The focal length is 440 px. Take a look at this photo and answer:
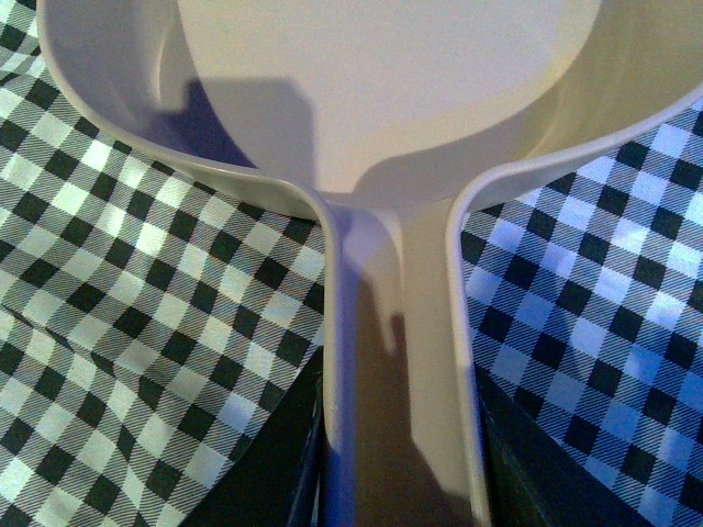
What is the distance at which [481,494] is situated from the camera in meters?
0.073

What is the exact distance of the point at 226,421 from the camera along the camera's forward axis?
0.493 ft

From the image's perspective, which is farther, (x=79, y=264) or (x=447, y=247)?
(x=79, y=264)

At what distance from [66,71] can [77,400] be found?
0.372 feet

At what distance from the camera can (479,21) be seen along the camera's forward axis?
6.83 inches

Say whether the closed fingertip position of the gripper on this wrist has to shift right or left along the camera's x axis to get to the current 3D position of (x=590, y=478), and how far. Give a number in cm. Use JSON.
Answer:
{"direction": "right", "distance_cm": 2.8}

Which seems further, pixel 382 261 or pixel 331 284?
pixel 382 261

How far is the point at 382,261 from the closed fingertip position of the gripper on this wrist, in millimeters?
25

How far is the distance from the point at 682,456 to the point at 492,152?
0.399 feet

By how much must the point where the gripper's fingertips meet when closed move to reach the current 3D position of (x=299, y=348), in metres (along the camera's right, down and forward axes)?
(-0.027, 0.006, 0.050)

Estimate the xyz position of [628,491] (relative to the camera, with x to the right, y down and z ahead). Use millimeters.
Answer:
(92, 74, 144)

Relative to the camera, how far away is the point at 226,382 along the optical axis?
6.05 inches

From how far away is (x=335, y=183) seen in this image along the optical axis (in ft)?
0.520

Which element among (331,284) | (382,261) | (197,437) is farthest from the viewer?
(197,437)

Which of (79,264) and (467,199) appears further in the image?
(79,264)

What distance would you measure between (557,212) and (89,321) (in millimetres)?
176

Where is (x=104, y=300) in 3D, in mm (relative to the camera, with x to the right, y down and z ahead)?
(-91, 11, 161)

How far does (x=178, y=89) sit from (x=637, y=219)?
7.05 inches

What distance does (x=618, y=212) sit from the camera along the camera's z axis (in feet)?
0.526

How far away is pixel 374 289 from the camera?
4.27 inches

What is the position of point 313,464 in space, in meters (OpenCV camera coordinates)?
(-0.006, 0.034, 0.075)

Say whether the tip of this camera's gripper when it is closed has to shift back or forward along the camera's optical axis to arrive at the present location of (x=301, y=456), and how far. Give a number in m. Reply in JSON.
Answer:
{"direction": "back", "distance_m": 0.033}

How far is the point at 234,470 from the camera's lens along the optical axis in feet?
0.218

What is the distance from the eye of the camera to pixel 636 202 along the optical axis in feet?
0.527

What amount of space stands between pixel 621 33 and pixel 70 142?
0.702 feet

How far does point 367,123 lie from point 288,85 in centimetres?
3.5

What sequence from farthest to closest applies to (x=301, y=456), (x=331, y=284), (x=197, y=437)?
(x=197, y=437) > (x=331, y=284) > (x=301, y=456)
